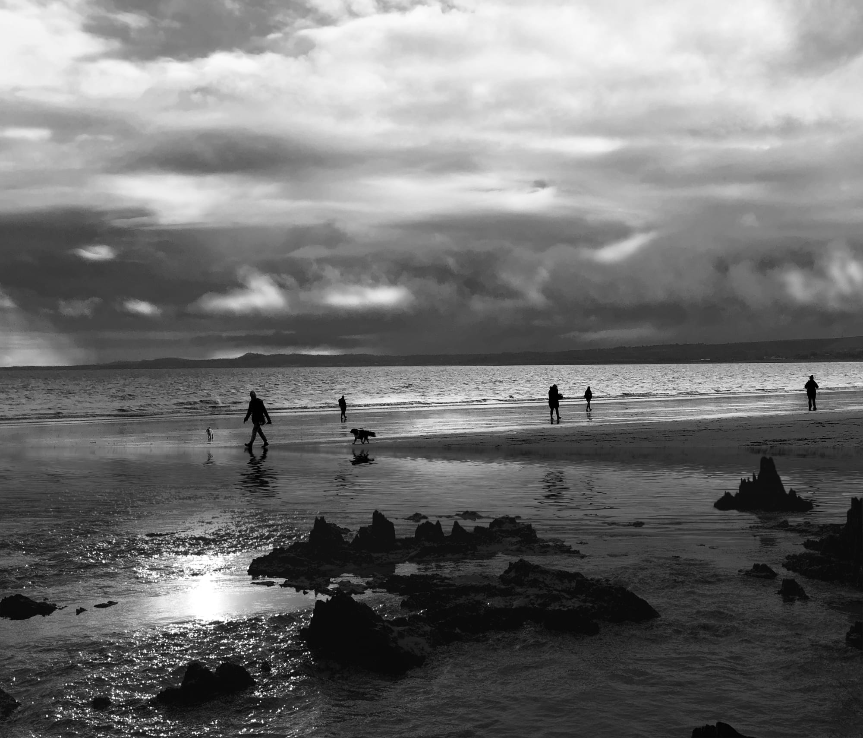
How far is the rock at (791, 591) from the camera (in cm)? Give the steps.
Endpoints: (777, 592), (806, 592)
Real size ≈ 33.1 cm
Apparent size = 806 − 777 = 29 px
Focal length ≈ 830 px
Distance from the camera = focal length × real size / apparent size = 830 × 33.1 / 29 = 947.3 cm
